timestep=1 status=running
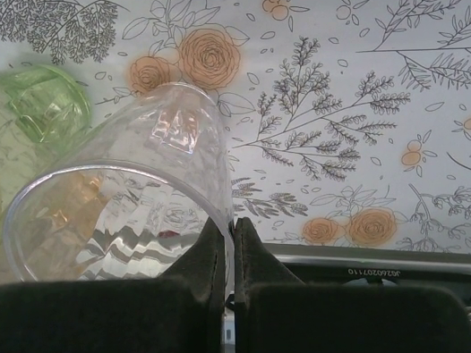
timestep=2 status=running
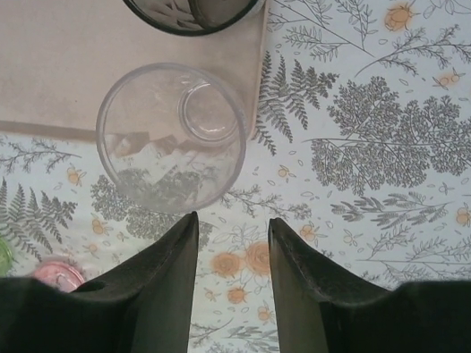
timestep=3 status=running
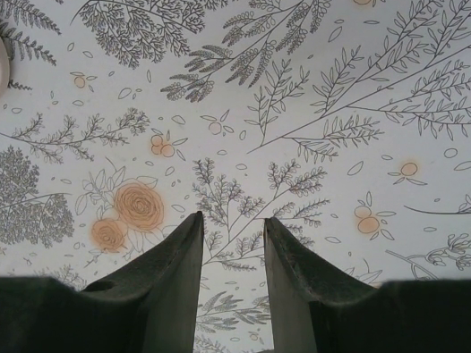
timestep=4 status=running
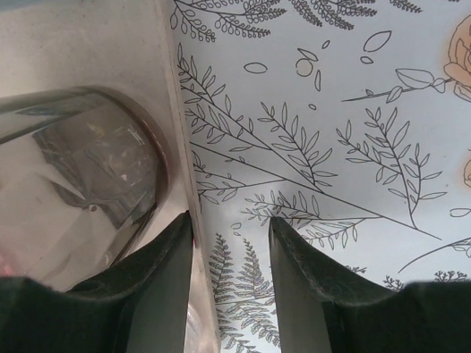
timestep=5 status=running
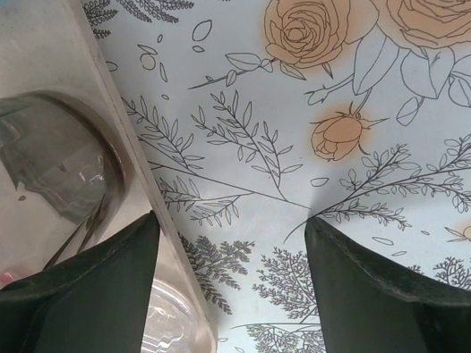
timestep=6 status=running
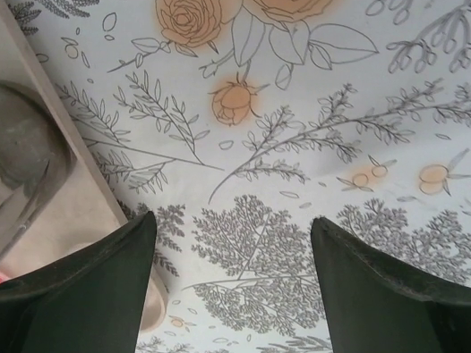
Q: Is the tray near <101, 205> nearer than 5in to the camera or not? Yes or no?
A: no
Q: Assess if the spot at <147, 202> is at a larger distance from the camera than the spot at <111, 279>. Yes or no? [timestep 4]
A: yes
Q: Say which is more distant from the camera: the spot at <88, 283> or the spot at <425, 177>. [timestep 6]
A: the spot at <425, 177>
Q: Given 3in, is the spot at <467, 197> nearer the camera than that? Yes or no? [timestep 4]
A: no
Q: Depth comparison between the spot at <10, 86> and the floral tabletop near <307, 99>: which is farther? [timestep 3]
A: the spot at <10, 86>
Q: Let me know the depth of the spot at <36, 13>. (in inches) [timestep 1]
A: approx. 8.6in
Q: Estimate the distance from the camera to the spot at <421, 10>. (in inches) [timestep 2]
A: approx. 11.2in
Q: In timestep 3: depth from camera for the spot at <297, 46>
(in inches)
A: approx. 7.5in
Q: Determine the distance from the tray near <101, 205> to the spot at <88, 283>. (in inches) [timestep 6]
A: approx. 4.7in
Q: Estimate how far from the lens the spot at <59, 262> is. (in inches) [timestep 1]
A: approx. 6.0in
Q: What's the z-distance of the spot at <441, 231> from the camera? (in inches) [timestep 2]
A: approx. 13.2in
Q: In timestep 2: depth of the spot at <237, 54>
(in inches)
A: approx. 12.0in
